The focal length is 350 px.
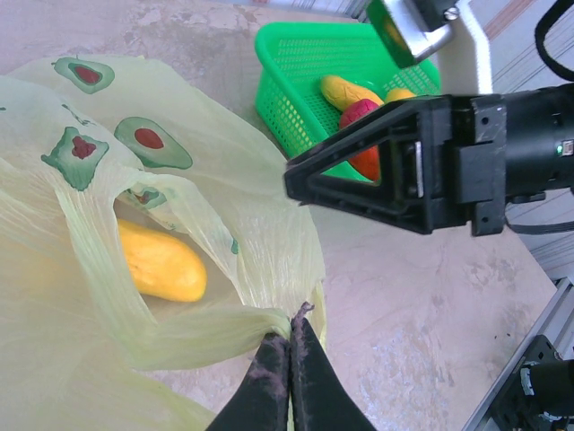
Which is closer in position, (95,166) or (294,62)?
(95,166)

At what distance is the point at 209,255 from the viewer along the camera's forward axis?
0.283m

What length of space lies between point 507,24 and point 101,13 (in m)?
0.691

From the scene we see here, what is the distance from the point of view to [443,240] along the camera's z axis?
1.802ft

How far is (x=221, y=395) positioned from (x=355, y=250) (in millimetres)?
238

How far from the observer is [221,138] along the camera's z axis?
34.4cm

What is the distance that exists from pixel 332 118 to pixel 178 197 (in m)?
0.376

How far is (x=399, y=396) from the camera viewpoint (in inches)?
14.85

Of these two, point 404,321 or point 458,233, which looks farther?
point 458,233

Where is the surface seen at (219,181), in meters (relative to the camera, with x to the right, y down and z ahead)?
(-0.060, -0.029, 0.327)

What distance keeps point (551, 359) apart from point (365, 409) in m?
0.354

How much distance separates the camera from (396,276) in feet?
1.520

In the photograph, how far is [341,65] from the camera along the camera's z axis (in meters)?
0.577

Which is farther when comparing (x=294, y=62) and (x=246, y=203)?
(x=294, y=62)

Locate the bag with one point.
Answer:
[206, 202]

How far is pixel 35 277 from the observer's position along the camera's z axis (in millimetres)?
267

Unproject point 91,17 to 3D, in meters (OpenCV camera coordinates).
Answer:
(-0.241, -0.245, 0.433)

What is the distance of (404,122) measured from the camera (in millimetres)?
167
